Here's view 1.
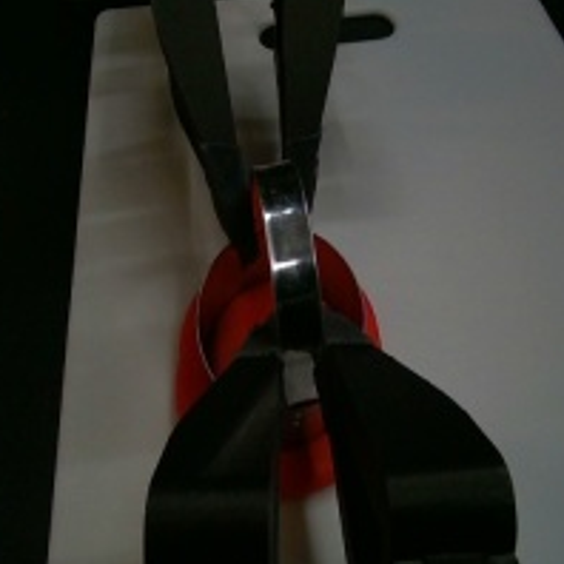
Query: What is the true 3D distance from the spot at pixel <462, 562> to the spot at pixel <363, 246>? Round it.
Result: 14 cm
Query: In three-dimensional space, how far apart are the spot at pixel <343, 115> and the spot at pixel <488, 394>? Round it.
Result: 12 cm
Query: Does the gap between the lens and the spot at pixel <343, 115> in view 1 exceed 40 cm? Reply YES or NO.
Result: NO
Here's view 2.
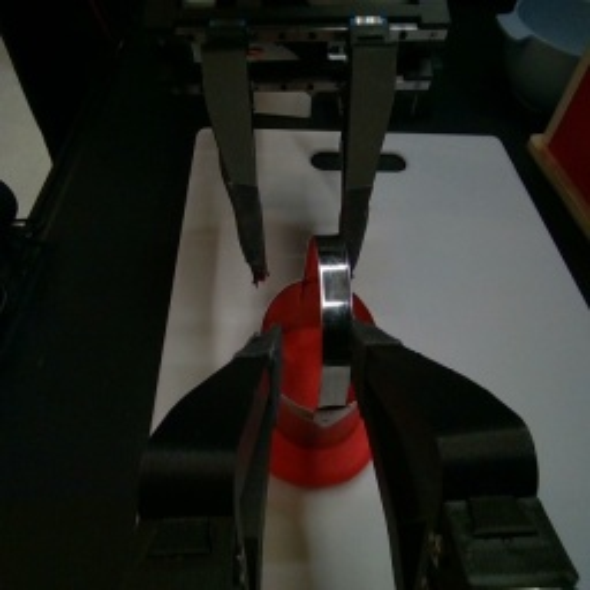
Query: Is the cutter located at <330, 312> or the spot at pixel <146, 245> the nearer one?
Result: The cutter located at <330, 312>
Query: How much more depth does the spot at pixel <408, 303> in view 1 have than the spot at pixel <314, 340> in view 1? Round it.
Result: 7 cm
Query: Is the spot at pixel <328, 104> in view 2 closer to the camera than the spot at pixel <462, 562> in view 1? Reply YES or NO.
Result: NO
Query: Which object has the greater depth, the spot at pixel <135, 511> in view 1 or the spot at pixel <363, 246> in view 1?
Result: The spot at pixel <363, 246> in view 1
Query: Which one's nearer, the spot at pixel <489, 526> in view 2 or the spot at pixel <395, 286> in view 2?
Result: The spot at pixel <489, 526> in view 2
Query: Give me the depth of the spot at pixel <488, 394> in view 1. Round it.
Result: 18 cm
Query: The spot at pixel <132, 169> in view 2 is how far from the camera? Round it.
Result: 30 cm
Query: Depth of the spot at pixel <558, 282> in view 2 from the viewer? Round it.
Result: 26 cm
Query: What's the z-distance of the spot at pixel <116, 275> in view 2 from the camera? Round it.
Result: 25 cm
